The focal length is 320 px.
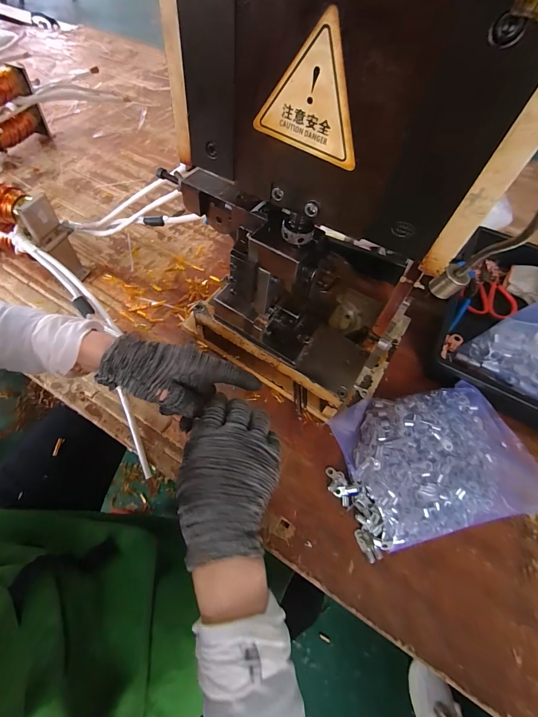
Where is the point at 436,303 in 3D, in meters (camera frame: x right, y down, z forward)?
(0.305, -0.108, 0.602)

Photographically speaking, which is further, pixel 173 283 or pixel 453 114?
pixel 173 283

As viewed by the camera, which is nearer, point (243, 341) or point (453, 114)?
point (453, 114)

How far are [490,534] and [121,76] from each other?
4.893ft

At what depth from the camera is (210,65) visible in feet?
1.216

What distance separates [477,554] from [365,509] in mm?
134

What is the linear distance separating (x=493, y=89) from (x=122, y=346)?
0.313m

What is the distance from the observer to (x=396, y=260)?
21.86 inches

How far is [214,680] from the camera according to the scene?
223mm

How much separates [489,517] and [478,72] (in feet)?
1.462

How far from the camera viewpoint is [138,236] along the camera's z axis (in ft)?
2.005

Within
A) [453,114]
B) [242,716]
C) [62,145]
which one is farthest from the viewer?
[62,145]

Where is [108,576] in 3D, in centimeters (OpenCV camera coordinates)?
(-24.2, 31.9, 48.0)

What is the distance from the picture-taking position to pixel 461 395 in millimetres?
477

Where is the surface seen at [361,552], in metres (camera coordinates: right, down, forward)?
(0.104, 0.220, 0.394)

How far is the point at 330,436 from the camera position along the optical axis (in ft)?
1.506

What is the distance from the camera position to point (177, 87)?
21.9 centimetres

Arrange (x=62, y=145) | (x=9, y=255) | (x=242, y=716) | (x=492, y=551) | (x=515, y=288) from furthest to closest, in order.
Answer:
(x=62, y=145)
(x=515, y=288)
(x=9, y=255)
(x=492, y=551)
(x=242, y=716)

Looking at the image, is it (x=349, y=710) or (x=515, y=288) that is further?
(x=349, y=710)

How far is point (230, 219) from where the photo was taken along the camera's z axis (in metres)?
0.343

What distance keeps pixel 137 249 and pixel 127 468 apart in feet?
2.503

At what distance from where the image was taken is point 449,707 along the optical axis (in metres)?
0.825

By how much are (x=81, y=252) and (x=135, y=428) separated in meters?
0.383
